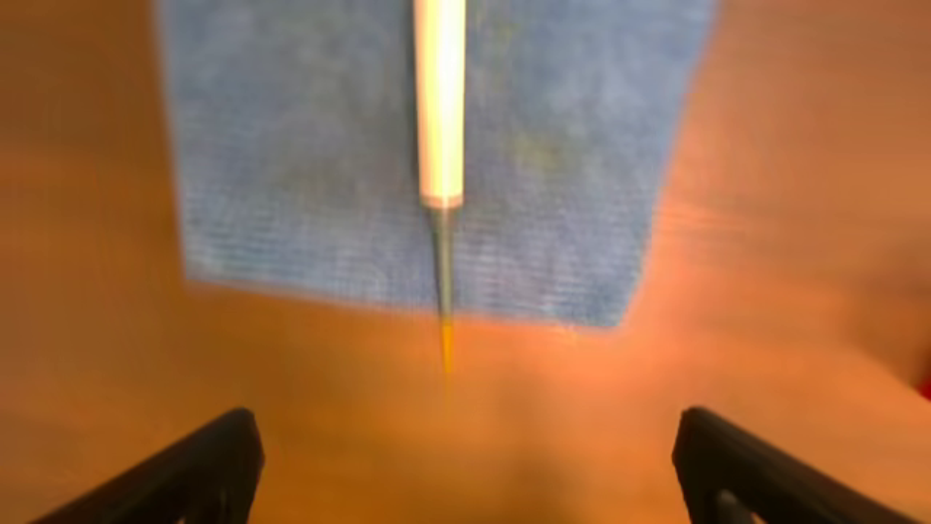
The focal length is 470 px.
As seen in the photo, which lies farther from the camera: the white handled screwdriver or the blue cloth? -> blue cloth
